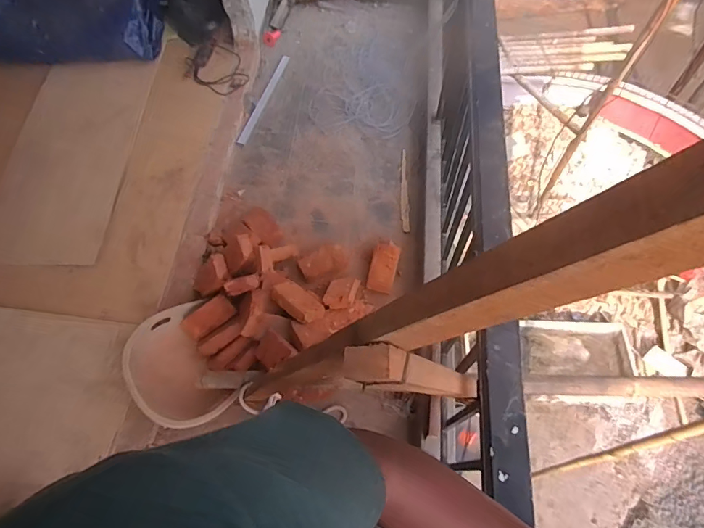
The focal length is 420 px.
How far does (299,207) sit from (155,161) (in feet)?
2.439

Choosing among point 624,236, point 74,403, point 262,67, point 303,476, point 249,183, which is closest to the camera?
point 624,236

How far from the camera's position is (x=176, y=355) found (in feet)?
4.865

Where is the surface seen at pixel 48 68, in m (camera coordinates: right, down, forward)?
(-1.512, -0.975, 2.113)

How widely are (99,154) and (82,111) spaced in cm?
26.8

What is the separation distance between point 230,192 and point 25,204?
38.78 inches

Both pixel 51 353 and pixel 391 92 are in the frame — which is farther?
pixel 391 92

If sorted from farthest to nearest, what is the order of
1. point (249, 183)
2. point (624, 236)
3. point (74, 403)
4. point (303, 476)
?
1. point (249, 183)
2. point (74, 403)
3. point (303, 476)
4. point (624, 236)

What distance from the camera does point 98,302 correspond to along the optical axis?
167.4 cm

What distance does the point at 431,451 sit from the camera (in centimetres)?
130.9

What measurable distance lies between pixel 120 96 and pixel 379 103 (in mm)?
1307

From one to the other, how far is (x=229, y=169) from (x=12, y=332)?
42.29 inches

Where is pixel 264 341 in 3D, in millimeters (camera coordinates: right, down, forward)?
(-310, 276, 1488)

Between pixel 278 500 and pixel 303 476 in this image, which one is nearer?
pixel 278 500

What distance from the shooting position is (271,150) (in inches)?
80.28

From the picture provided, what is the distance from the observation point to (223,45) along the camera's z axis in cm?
213.3

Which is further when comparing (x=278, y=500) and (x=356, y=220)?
(x=356, y=220)

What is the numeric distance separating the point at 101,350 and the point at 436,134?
1605 mm

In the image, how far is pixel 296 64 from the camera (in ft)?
7.225

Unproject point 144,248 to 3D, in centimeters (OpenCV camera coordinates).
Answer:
(-86.9, -6.6, 177.0)

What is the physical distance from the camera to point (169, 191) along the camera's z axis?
6.181ft

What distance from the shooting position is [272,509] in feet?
0.735

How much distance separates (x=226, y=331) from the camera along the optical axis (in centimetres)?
158.5
